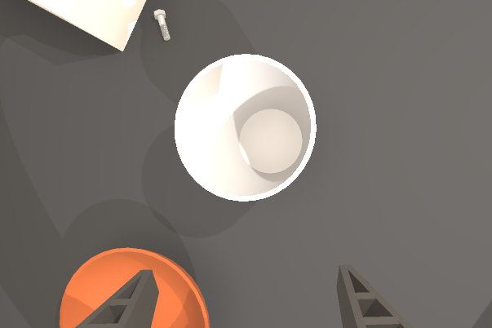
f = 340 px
The gripper's remaining advance to be level with the cup seen at x=245, y=127 is 0.201 m.
Projected onto the approach axis, the distance from the fingertips to the bolt seen at x=162, y=24 comes to 0.260 m.
Measured from the fingertips, the bowl seen at x=172, y=316 is 0.242 m away.
